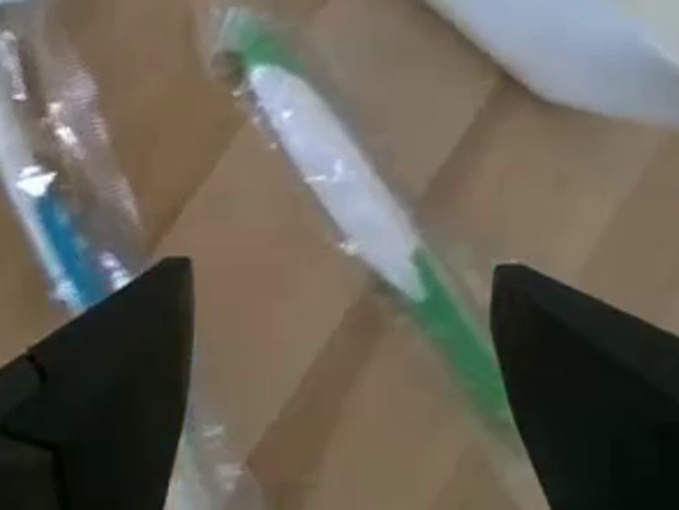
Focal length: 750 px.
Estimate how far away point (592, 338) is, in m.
0.08
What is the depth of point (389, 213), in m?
0.17
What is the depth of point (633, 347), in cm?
7.7
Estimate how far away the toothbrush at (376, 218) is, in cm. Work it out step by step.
Actual size ≈ 1.4 cm
Opposite edges: (347, 239), (398, 203)
Size in the image = √((398 - 347)² + (239 - 203)²) = 62 px
Distance = focal length · actual size / size in the image = 750 · 1.4 / 62 = 16.9 cm
